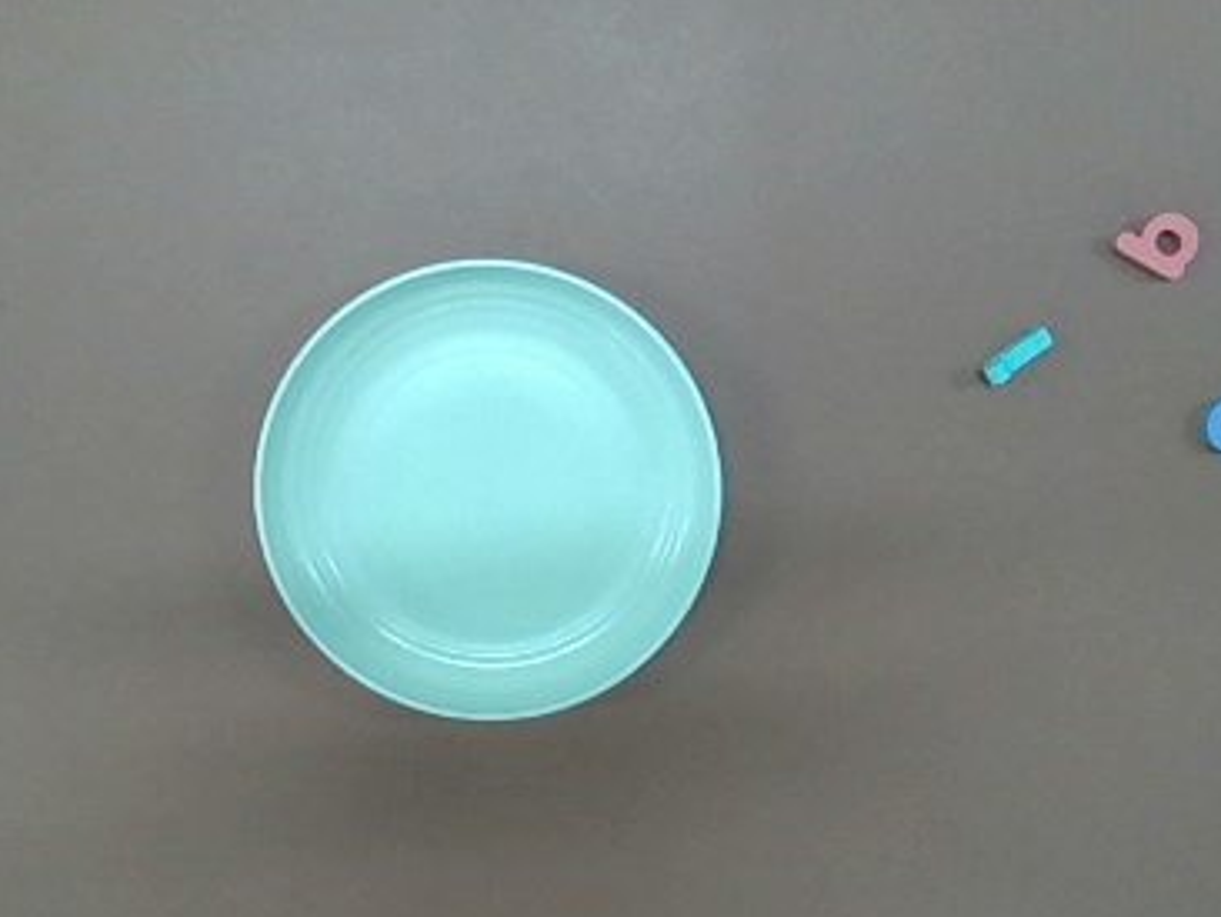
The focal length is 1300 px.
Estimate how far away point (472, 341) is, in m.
0.553
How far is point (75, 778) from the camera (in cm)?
59.6
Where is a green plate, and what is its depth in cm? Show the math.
Pixel: (485, 485)
Endpoints: (255, 490), (718, 490)
Span in pixels = 718 - 255 = 463 px
Actual span ~ 19.6 cm
Distance = focal length * actual span / span in pixels = 1300 * 19.6 / 463 = 55.0 cm
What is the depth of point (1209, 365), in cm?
55.6
